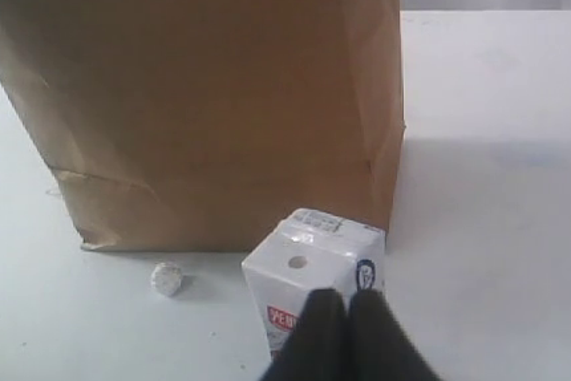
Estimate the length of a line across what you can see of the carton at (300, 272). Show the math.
Real size ≈ 5.8 cm
Edge pixels: (255, 300), (374, 228)
Size in pixels = √((374 - 255)² + (300 - 228)²) = 139 px
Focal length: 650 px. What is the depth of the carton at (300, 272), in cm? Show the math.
Depth = focal length × real size / size in pixels = 650 × 5.8 / 139 = 27.1 cm
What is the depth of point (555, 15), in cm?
67.9
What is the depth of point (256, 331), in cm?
37.1
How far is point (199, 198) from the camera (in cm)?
40.1
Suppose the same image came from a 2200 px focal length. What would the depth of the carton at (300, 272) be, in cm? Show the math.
Depth = focal length × real size / size in pixels = 2200 × 5.8 / 139 = 91.8 cm
